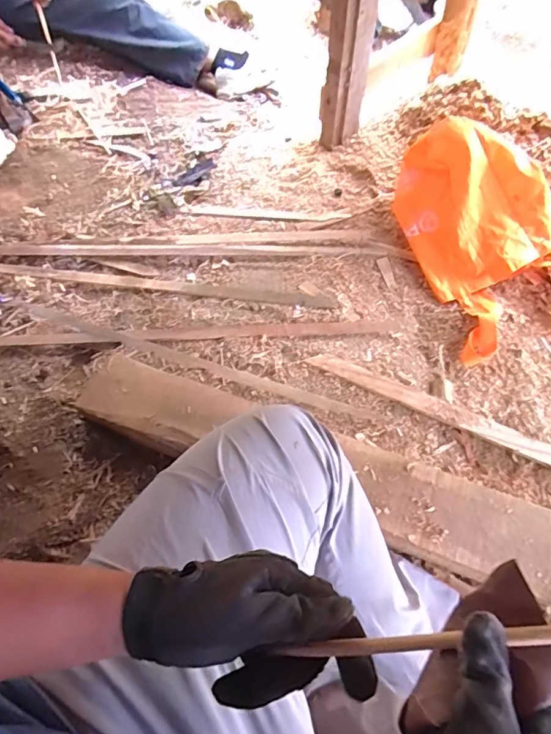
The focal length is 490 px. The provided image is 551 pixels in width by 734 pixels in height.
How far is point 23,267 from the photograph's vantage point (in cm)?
102.9

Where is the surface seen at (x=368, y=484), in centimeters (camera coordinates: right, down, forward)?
(13.5, 17.0, 70.6)

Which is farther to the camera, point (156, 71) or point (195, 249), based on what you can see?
point (156, 71)

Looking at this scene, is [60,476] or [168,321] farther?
[168,321]

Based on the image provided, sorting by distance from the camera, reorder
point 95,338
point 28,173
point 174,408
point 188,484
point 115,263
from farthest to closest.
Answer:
point 28,173 > point 115,263 > point 95,338 > point 174,408 > point 188,484

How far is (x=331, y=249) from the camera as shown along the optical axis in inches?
41.35

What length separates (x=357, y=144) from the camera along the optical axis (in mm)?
1195

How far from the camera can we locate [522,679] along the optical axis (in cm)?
27.1

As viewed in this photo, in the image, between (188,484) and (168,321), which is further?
(168,321)

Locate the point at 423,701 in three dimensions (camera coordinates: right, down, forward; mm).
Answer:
(86, 193, 279)

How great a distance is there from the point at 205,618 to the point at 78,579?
105 mm

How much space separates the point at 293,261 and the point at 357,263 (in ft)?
0.44

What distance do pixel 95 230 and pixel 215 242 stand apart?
270 mm

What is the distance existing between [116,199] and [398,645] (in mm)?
1111

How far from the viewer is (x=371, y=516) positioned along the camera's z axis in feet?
1.98

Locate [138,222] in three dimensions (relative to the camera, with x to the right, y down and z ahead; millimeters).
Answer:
(-310, -328, 1118)

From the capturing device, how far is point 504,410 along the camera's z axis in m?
0.84

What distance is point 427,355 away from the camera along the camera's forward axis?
91.9cm

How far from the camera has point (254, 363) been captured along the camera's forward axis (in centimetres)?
89.4

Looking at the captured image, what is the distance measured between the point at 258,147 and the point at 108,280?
21.70 inches

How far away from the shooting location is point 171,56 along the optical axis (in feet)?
4.82

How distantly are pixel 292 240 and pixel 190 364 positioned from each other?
1.217 feet

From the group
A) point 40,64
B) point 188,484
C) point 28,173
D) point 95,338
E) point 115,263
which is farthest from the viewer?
point 40,64
